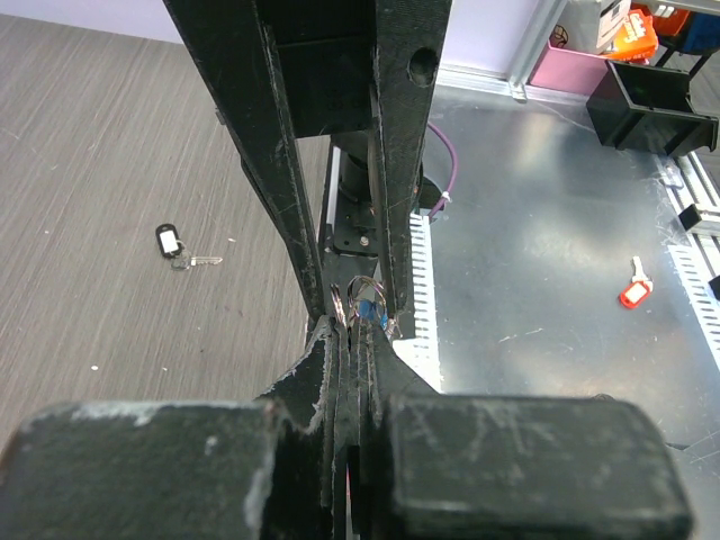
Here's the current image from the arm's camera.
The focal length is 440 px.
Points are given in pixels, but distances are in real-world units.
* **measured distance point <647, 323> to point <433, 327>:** 26.6 cm
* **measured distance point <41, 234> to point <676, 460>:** 69.4 cm
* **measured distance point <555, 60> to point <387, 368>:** 76.7 cm
